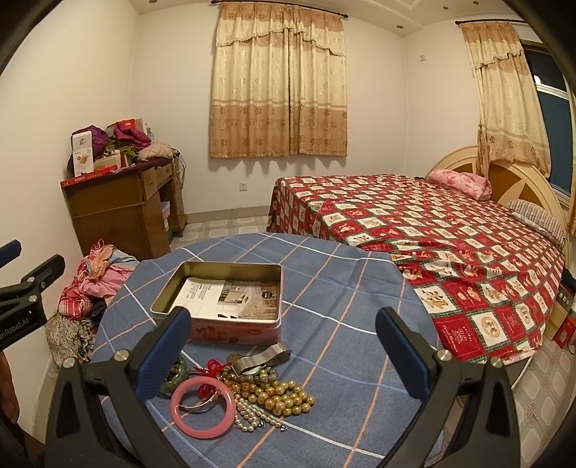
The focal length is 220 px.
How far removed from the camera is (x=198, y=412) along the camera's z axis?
18.6 centimetres

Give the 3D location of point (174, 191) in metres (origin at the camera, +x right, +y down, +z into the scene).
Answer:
(-0.978, -0.491, 1.811)

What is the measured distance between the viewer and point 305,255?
0.512 meters

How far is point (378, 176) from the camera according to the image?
1.745 metres

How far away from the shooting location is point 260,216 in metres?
2.492

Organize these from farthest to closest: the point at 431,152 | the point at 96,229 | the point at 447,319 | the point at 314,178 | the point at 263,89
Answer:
the point at 431,152, the point at 263,89, the point at 314,178, the point at 96,229, the point at 447,319

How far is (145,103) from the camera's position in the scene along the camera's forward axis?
1.601m

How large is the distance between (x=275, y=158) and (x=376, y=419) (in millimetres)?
2377

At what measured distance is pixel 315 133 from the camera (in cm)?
213.2

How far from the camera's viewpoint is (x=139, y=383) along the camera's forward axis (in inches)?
2.15

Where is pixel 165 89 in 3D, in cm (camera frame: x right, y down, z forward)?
(-118.0, -159.4, 160.2)

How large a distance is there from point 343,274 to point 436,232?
18.67 inches

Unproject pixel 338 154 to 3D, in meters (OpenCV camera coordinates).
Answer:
(0.650, -1.041, 2.312)

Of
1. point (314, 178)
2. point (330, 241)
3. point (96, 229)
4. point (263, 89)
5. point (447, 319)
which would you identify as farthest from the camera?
point (263, 89)

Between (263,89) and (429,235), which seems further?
(263,89)

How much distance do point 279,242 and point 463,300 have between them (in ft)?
1.510

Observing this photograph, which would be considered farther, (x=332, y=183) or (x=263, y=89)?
(x=263, y=89)

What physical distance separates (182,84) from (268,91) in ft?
2.948

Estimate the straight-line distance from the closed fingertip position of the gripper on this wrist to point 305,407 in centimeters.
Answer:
16.2

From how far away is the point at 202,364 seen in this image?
0.832 ft

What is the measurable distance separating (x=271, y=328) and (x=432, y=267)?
405 mm

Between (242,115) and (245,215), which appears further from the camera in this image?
(245,215)

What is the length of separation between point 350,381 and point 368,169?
9.051ft

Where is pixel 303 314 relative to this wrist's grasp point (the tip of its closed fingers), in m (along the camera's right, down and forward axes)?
(0.035, 0.077, 0.221)

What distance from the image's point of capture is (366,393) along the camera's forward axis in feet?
0.682

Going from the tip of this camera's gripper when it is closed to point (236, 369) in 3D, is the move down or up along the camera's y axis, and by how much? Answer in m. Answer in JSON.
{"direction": "down", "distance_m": 0.114}

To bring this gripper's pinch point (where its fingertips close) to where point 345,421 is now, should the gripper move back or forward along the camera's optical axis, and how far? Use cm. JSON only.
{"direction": "forward", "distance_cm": 4.7}
